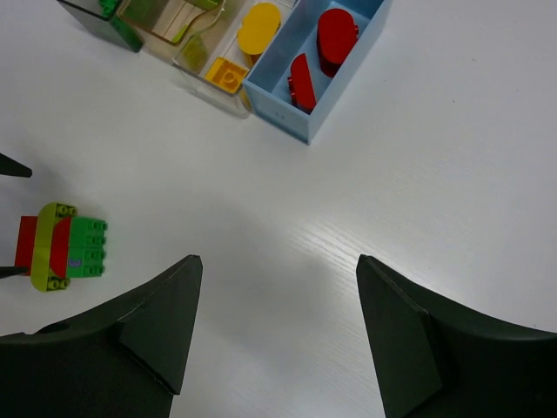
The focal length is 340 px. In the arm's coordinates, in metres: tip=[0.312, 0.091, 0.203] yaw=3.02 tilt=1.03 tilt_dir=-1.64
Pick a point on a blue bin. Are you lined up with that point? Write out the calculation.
Blue bin: pixel (291, 37)
Where the gripper would land if lowered straight down: (298, 269)
Gap right in the image ≈ -0.004 m
Gap up in the image ≈ 0.238 m
Image right, in the arm's axes = (cos(yaw), sin(yaw)) = (cos(3.02), sin(3.02)) = (-0.993, 0.121)
Image up, in the arm's axes = (-sin(yaw), cos(yaw)) = (-0.121, -0.993)
Move = gap right * image right + gap up * image up = -0.004 * (-0.993, 0.121) + 0.238 * (-0.121, -0.993) = (-0.025, -0.237) m
Goal = tip + move = (0.312, 0.091) + (-0.025, -0.237) = (0.287, -0.146) m
Length of the move = sqrt((-0.025)^2 + (-0.237)^2) = 0.238 m
Lined up (within 0.02 m)? 0.238 >= 0.02, so no
